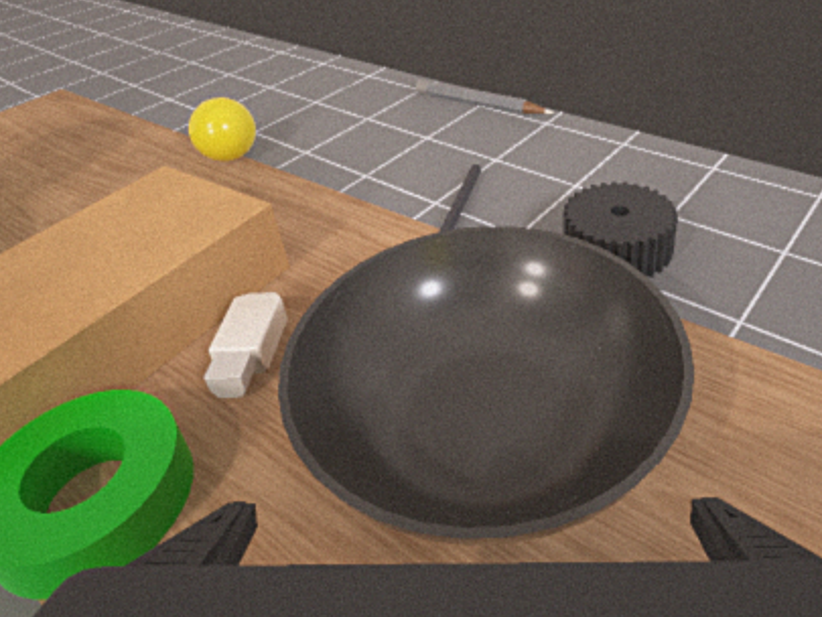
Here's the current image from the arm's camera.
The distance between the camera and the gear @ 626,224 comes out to 11.7 inches.
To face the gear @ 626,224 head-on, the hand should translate 2.8 inches right and 1.0 inches up.
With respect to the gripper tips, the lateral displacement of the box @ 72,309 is 6.0 inches left.
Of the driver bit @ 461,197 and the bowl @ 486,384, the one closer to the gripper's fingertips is the bowl.
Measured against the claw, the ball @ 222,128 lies left.
